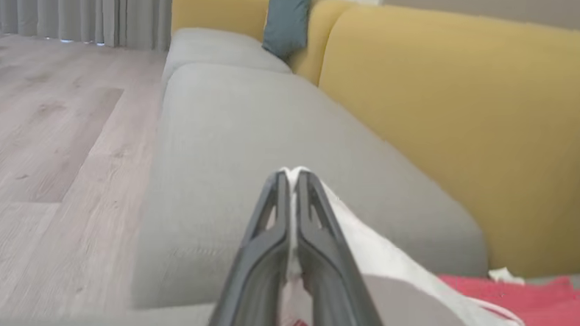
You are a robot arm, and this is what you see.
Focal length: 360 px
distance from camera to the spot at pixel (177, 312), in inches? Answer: Around 13.5 inches.
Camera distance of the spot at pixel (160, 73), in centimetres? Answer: Around 255.9 centimetres.
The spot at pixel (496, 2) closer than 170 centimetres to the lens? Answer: Yep.
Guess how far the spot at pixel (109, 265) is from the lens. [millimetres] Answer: Around 837 millimetres.
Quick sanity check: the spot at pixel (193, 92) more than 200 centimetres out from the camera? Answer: Nope.
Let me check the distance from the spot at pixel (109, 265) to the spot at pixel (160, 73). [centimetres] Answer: Around 200.2 centimetres.
